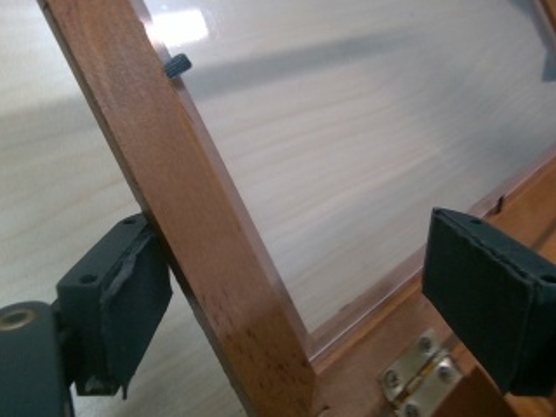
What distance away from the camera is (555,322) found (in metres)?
0.067

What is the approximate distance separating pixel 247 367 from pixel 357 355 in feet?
0.095

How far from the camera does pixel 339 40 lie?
11.03 inches

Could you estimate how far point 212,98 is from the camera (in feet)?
0.670

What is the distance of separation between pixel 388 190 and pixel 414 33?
18.8cm

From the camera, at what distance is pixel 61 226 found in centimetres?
14.1

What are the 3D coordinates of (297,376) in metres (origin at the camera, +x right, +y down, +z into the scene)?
(0.004, 0.037, 0.084)

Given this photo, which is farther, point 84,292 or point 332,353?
point 332,353

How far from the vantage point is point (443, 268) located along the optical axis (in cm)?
9.3

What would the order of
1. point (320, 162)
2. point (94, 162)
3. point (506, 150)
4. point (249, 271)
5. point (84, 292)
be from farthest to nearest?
point (506, 150) > point (320, 162) > point (94, 162) > point (249, 271) > point (84, 292)

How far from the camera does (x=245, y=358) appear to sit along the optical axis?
0.079 m

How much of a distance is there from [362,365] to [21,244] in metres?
0.124

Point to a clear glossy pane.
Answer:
(376,131)

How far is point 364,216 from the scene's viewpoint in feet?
0.650

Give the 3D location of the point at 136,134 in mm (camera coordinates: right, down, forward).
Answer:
(-30, -16, 79)

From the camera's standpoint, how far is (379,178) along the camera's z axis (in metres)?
0.217

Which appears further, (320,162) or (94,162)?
(320,162)
